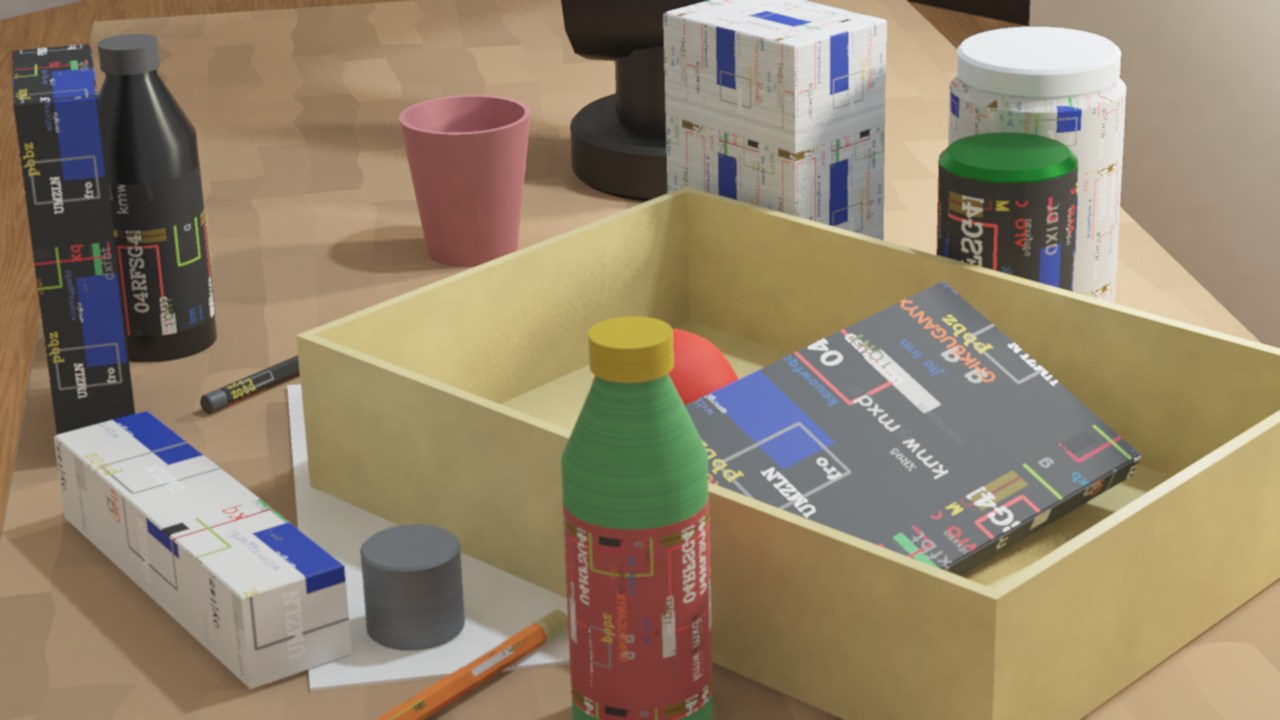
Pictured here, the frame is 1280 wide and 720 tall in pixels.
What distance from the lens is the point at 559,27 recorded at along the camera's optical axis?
185.0 centimetres

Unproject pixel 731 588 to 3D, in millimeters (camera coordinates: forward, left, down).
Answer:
(944, -35, 88)

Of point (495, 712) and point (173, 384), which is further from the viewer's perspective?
point (173, 384)

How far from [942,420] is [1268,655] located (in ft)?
0.564

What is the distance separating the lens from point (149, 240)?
124.2cm

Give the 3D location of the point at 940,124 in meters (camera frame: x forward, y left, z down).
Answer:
(1.603, -0.197, -0.154)

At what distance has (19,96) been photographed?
1.096 metres

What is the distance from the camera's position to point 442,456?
3.432 ft

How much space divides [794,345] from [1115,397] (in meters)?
0.191

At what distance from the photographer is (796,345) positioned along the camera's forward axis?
123.9 cm

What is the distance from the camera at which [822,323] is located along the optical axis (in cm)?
122.2

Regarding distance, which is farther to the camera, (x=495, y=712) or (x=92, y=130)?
(x=92, y=130)

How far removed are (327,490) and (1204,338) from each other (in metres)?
0.397

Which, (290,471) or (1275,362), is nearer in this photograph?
(1275,362)

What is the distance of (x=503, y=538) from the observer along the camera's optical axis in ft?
3.393

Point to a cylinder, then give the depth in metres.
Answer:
[412,587], 0.968 metres

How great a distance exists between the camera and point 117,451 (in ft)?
3.493

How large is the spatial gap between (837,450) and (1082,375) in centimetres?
15.5
